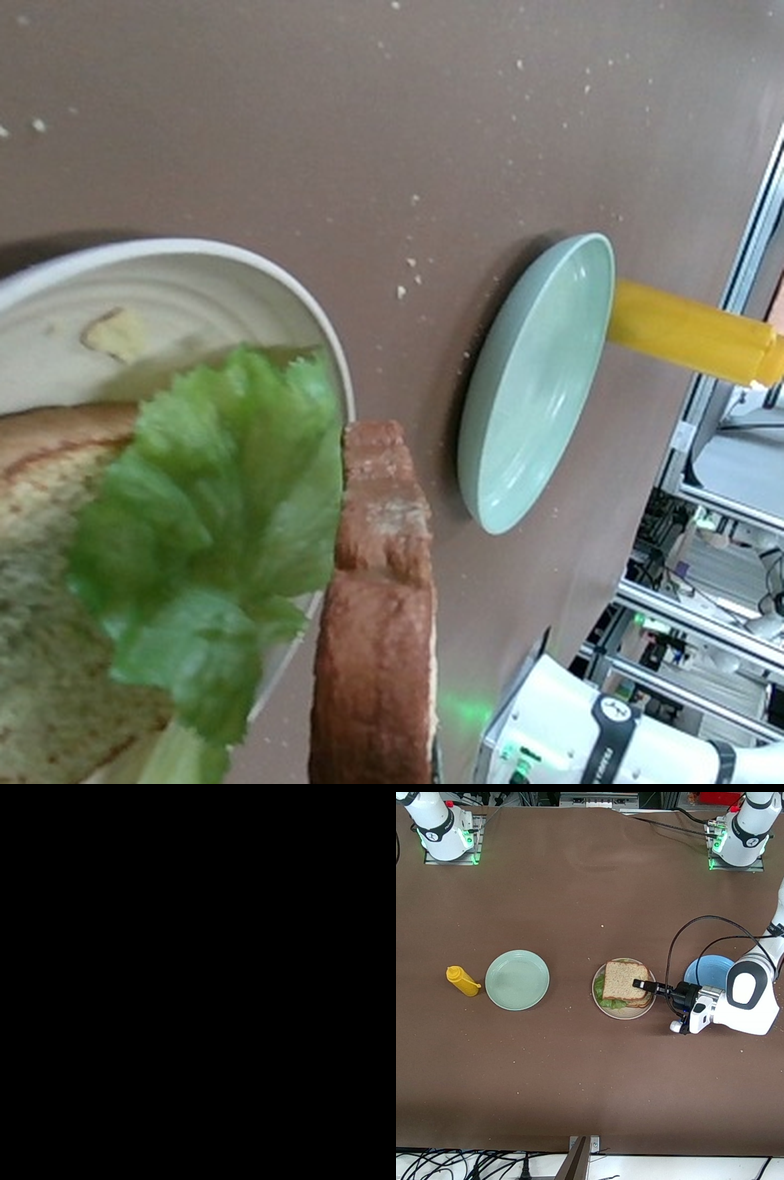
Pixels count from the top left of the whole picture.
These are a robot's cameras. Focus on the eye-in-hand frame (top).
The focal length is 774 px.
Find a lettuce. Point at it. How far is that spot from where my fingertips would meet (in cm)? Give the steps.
Where the fingertips would meet: at (388, 777), depth: about 16.4 cm
Lettuce: at (208, 557), depth: about 20.3 cm
Forward = object depth - fingertip depth = 20.3 - 16.4 = 3.9 cm
Right of the fingertips: about -5.0 cm
Down from the fingertips: about -4.3 cm
Distance = sqrt(forward^2 + right^2 + down^2) = sqrt(3.9^2 + (-5.0)^2 + (-4.3)^2) = 7.7 cm
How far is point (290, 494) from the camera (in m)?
0.210
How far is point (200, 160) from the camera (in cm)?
20.7
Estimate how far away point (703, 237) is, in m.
0.954
